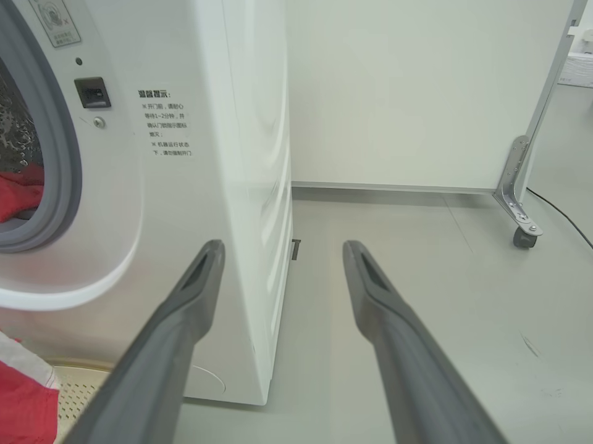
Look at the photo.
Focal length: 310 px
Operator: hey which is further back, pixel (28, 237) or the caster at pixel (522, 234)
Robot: That would be the caster at pixel (522, 234).
